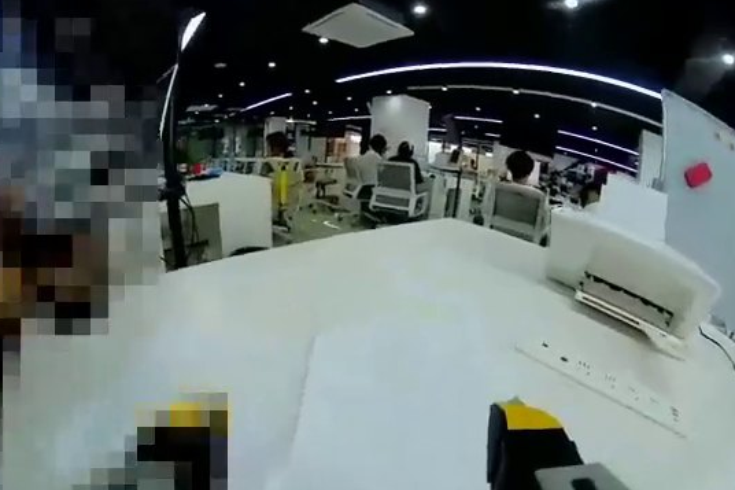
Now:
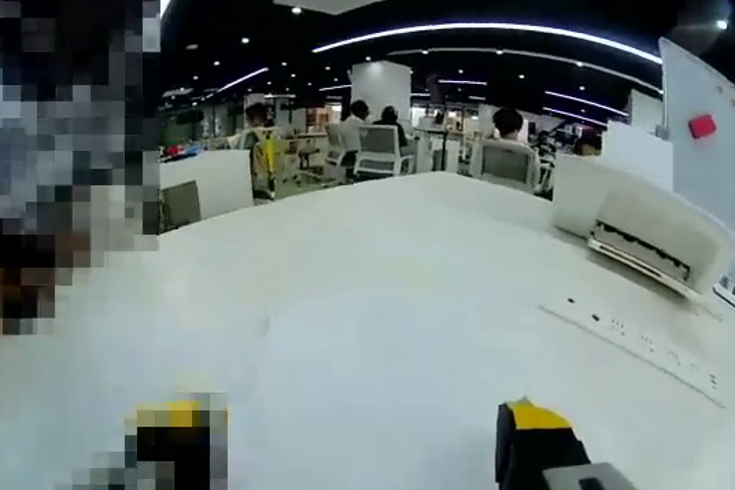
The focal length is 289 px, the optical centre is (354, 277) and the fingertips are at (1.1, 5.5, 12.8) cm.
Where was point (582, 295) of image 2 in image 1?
[557, 341]
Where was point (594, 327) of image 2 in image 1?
[562, 367]
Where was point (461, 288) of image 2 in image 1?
[456, 332]
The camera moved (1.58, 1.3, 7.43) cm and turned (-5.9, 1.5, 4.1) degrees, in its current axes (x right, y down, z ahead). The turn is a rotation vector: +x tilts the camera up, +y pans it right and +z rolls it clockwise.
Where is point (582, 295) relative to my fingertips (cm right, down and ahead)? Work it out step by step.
In image 1: (557, 341)
Lens distortion: too large to triangulate
Depth ≈ 23.6 cm
Right of the camera ≈ 24.2 cm
Down from the camera ≈ 2.0 cm
From the fingertips = (right, down, depth) − fingertips = (24.2, 2.0, 23.6) − (1.1, 5.5, 12.8) = (23.1, -3.5, 10.8) cm
Between the fingers? no
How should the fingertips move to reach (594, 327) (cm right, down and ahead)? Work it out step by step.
In image 1: (562, 367)
Lens distortion: too large to triangulate
Depth ≈ 19.0 cm
Right of the camera ≈ 21.6 cm
Down from the camera ≈ 4.5 cm
From the fingertips = (right, down, depth) − fingertips = (21.6, 4.5, 19.0) − (1.1, 5.5, 12.8) = (20.5, -1.0, 6.2) cm
Between the fingers? no
